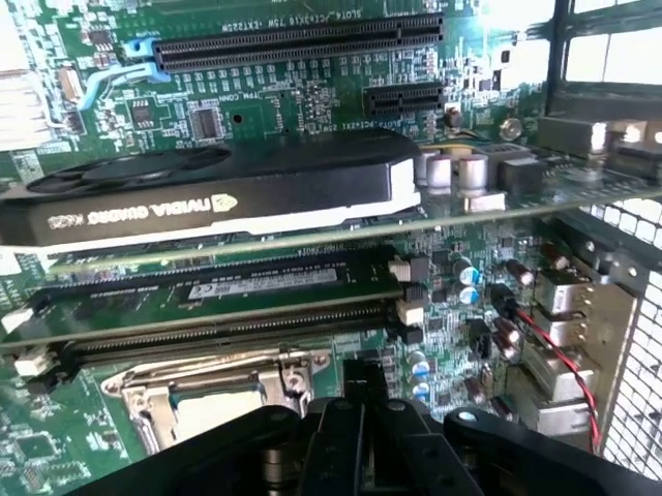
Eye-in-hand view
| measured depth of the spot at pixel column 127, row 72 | 0.118 m |
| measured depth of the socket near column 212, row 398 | 0.182 m |
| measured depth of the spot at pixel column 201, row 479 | 0.080 m |
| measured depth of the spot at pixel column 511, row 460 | 0.088 m |
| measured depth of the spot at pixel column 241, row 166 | 0.087 m |
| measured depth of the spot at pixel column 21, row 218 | 0.080 m |
